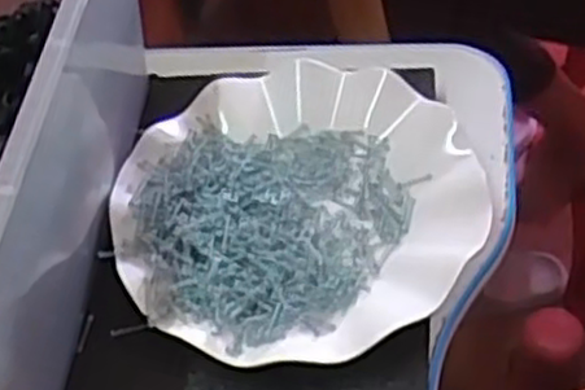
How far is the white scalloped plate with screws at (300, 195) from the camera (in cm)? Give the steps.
Edges: (108, 214), (493, 214)
True span ≈ 19.5 cm
Span in pixels = 493 − 108 = 385 px
Focal length ≈ 910 px
Depth = focal length × true span / span in pixels = 910 × 19.5 / 385 = 46.1 cm
